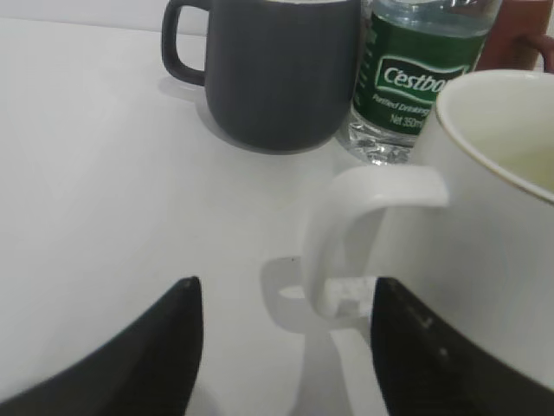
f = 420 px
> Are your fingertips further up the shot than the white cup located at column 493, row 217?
no
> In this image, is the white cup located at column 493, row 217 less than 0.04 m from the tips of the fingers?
no
